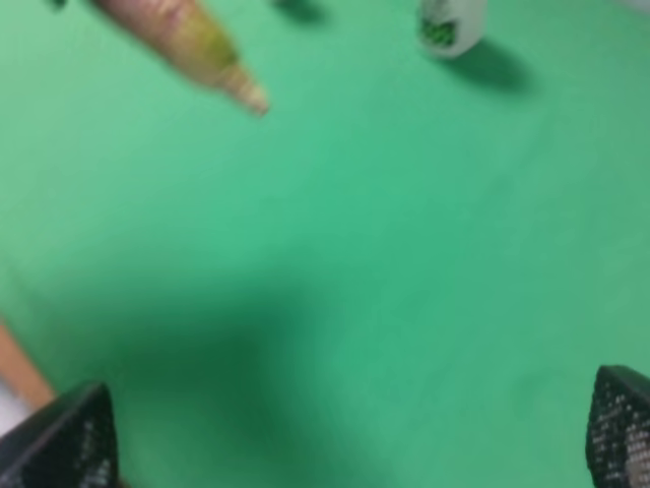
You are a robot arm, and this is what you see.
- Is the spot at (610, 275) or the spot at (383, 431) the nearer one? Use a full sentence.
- When the spot at (610, 275) and the spot at (383, 431) are compared by distance to the camera, the closer is the spot at (383, 431).
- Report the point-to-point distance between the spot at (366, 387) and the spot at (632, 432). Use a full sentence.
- A straight line from the spot at (366, 387) to the spot at (632, 432) would be 28.2 centimetres long.
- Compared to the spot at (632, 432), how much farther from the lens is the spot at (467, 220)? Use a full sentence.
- The spot at (467, 220) is more remote from the camera than the spot at (632, 432) by 34.8 centimetres.
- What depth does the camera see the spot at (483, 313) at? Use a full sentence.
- The camera depth at the spot at (483, 313) is 41.3 centimetres.
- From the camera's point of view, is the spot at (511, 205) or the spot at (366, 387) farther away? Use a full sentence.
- Comparing the spot at (511, 205) and the spot at (366, 387), the more distant object is the spot at (511, 205).
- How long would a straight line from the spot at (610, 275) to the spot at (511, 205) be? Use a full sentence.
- distance from the spot at (610, 275) to the spot at (511, 205) is roughly 8.4 centimetres
